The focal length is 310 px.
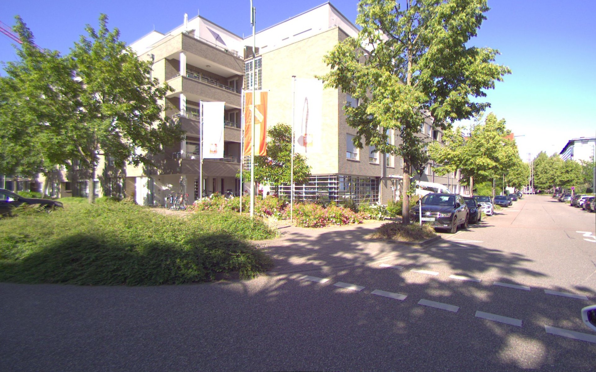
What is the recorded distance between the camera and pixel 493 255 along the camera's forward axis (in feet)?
24.7

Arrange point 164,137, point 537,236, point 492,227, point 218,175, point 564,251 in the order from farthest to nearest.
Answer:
1. point 218,175
2. point 164,137
3. point 492,227
4. point 537,236
5. point 564,251

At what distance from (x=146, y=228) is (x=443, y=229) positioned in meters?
11.4

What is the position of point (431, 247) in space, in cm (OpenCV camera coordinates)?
(368, 159, 854)

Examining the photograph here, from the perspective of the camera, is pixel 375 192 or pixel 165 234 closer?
pixel 165 234

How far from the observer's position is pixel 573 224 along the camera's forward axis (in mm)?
15615

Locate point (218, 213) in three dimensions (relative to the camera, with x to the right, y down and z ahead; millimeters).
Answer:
(-2731, 812, 10177)

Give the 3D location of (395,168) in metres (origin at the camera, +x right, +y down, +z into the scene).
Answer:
(9.56, -1.90, 30.59)

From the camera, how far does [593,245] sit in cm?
938

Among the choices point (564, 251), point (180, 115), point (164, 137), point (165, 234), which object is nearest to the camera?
point (165, 234)

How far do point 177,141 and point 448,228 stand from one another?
66.7 feet

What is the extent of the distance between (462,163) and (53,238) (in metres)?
23.7

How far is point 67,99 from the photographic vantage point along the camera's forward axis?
60.6ft

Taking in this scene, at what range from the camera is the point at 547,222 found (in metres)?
16.8

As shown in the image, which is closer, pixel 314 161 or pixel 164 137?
pixel 164 137

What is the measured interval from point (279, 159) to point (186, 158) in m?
9.79

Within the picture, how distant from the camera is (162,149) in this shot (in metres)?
23.5

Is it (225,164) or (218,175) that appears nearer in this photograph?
(225,164)

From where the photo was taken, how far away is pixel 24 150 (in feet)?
81.0

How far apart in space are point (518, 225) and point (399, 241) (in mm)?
9961

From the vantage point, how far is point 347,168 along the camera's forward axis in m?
22.3

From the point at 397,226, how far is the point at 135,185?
25587 mm

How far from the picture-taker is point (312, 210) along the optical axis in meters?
12.7
